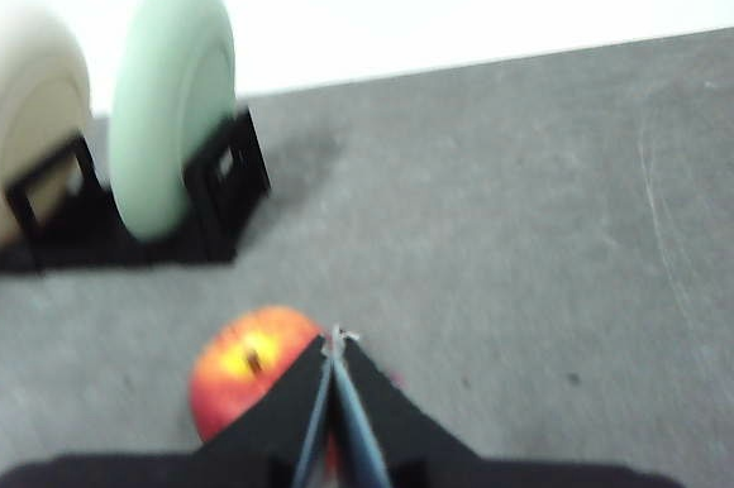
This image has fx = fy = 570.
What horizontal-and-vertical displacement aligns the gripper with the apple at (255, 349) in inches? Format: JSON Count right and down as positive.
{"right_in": -1.4, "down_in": 2.6}

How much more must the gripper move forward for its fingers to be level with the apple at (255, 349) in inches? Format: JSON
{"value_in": 4.0}

